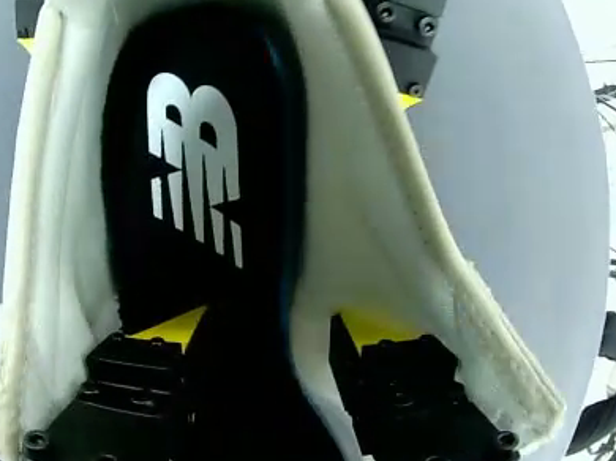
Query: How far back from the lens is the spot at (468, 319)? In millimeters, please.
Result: Its depth is about 70 mm.
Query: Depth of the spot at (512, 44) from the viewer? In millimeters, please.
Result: Depth: 169 mm.
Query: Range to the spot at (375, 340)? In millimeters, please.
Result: I'd say 87 mm.
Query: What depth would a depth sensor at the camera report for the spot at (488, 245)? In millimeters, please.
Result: Its depth is about 169 mm.
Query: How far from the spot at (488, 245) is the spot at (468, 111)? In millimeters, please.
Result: 75 mm
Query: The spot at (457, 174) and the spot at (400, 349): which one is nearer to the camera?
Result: It's the spot at (400, 349).
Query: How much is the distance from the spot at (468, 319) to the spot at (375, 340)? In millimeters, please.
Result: It comes to 27 mm.
